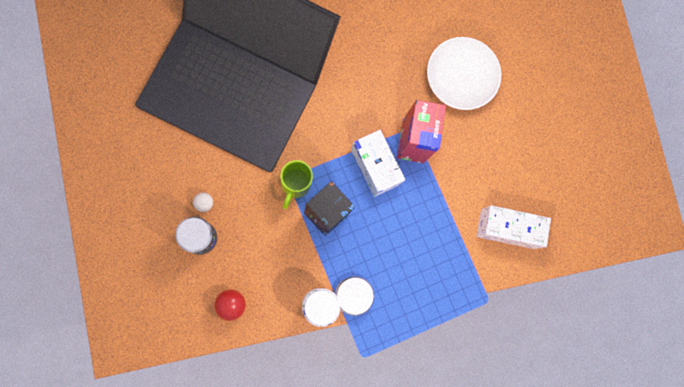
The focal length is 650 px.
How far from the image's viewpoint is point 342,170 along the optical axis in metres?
1.491

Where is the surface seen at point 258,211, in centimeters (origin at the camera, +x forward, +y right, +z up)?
(146.4, -18.7, -4.1)

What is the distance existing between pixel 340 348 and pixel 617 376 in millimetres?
997

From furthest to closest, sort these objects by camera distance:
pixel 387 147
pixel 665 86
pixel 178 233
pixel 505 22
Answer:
pixel 665 86 > pixel 505 22 > pixel 387 147 > pixel 178 233

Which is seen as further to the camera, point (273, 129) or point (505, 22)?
point (505, 22)

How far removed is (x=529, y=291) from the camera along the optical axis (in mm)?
2353

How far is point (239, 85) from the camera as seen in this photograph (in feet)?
4.881

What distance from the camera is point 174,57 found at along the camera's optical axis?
4.876 ft

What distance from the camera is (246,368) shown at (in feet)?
7.336

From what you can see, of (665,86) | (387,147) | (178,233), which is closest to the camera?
(178,233)

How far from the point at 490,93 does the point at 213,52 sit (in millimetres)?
644

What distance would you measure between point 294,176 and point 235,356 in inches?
39.51

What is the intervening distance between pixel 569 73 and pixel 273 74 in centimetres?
71.0

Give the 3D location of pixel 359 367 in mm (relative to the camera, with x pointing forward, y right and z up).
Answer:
(2267, 60, -603)

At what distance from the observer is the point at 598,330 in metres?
2.352

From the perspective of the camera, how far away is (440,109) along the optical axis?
4.452ft

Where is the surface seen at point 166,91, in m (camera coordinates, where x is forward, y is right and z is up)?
(1.474, -0.396, 0.230)

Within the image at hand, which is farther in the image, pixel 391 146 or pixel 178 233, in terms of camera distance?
pixel 391 146

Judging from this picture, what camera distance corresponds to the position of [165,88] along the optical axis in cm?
147.5

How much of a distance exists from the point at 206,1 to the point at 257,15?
0.406 feet

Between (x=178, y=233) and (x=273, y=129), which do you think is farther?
(x=273, y=129)

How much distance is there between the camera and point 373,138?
1.429 metres

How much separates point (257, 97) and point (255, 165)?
6.20 inches
